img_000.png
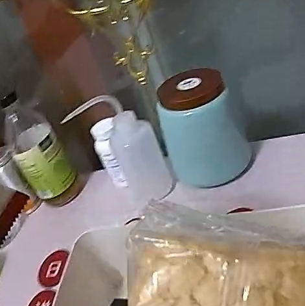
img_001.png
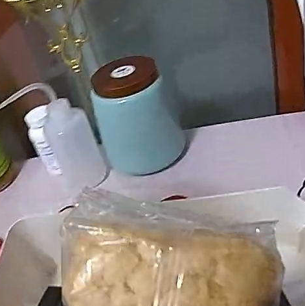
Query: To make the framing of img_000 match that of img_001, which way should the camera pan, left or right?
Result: Right.
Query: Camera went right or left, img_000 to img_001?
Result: Right.
